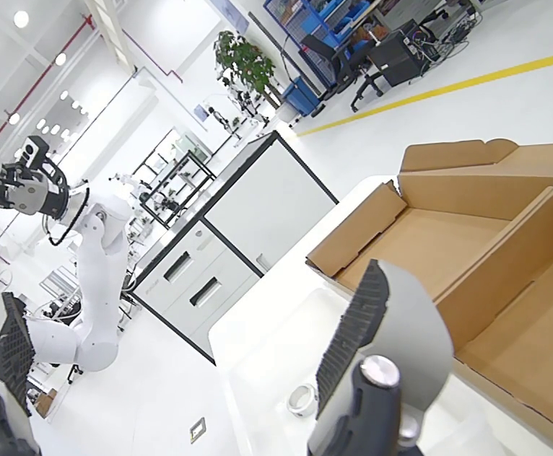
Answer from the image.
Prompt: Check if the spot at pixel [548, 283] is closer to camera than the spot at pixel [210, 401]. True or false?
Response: True.

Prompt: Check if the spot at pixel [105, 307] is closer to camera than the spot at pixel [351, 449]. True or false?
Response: False.

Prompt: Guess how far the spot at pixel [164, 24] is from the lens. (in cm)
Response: 572 centimetres.

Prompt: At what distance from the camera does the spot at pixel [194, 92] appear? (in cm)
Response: 590 centimetres.

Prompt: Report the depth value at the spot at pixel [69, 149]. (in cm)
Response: 546 centimetres.

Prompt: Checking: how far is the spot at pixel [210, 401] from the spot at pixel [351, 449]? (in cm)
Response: 225 centimetres.

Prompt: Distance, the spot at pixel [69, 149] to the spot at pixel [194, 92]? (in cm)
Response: 231 centimetres.

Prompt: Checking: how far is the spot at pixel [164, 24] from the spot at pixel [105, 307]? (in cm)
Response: 634 centimetres.

